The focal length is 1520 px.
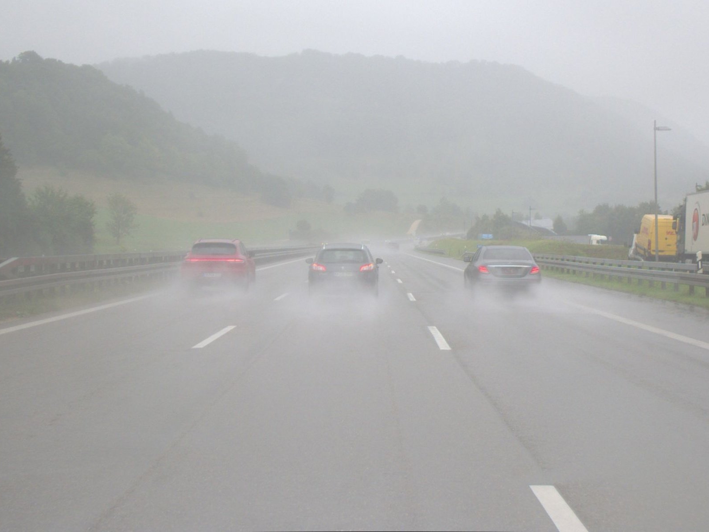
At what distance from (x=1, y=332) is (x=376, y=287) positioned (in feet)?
43.9

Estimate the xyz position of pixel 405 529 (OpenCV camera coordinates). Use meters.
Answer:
(0.27, 1.37, 7.98)

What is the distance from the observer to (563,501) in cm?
894

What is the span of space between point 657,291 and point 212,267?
12.8m

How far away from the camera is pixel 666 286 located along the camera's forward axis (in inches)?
1792

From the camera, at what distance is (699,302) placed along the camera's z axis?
37.4m

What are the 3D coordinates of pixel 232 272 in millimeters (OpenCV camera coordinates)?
(-3396, 178, 42428)

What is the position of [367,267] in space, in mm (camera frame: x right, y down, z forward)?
(305, 42, 36533)

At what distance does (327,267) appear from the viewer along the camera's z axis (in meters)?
36.7

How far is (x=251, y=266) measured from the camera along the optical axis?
42.5 meters

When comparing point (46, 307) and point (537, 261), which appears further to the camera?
point (537, 261)

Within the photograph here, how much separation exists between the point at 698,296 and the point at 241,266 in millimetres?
12520

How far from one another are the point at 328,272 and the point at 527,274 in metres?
5.49

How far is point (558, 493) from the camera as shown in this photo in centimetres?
920

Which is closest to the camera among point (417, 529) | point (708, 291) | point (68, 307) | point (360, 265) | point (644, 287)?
point (417, 529)

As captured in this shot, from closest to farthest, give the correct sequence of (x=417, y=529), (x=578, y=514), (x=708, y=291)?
(x=417, y=529)
(x=578, y=514)
(x=708, y=291)

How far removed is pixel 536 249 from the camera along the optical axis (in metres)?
39.0

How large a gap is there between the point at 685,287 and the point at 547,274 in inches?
251

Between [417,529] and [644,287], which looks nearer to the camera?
[417,529]

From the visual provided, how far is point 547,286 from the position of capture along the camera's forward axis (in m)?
38.6

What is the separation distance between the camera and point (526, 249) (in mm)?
38658

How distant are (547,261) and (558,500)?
30.0 meters
